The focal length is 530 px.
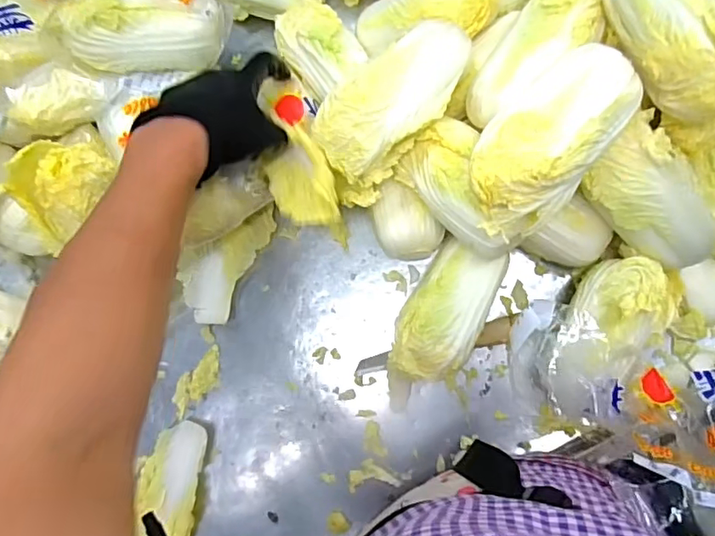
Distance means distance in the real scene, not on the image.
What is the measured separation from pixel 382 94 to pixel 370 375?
27.5cm

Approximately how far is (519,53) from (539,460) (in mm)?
351

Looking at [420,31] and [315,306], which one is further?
[315,306]

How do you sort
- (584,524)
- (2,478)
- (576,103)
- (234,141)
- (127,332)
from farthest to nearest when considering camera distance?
1. (234,141)
2. (576,103)
3. (127,332)
4. (584,524)
5. (2,478)

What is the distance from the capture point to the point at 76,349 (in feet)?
0.949

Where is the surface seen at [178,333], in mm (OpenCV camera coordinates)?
(-185, 67, 567)

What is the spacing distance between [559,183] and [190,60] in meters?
0.367

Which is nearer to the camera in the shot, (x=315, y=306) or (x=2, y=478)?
(x=2, y=478)

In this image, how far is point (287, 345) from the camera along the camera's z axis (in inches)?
21.96

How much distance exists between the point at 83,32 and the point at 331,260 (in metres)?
0.308

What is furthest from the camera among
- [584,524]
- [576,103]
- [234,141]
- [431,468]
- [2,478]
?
[431,468]

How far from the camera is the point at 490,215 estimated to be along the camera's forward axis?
1.325 ft

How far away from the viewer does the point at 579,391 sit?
0.416m

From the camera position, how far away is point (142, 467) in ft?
1.801

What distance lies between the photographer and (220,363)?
0.563 metres

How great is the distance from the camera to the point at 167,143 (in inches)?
14.16

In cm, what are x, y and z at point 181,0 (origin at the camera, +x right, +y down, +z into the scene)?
(-15.6, -24.0, 47.0)

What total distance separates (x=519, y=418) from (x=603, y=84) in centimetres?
31.5

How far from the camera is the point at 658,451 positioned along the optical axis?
391 millimetres

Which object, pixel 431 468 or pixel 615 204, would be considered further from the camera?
pixel 431 468

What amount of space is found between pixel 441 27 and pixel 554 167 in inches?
6.27

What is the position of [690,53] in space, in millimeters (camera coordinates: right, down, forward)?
(242, -155, 363)

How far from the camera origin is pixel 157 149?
0.359 meters
